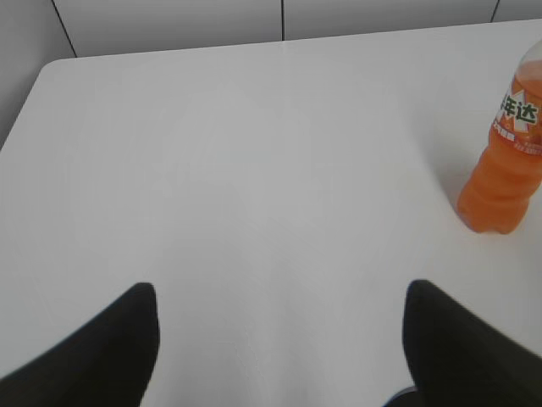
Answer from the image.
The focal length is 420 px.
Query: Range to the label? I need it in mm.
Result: Its depth is about 324 mm.
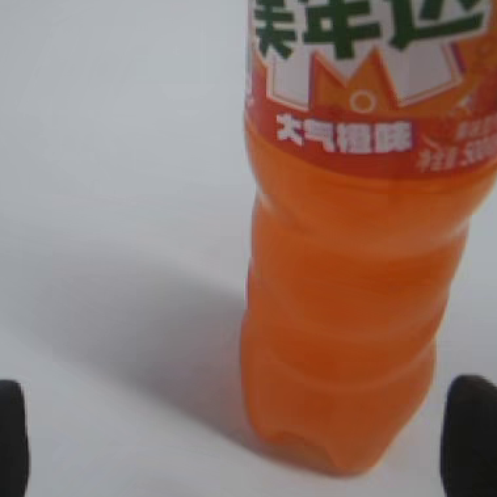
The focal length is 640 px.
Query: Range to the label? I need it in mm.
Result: Its depth is about 108 mm.
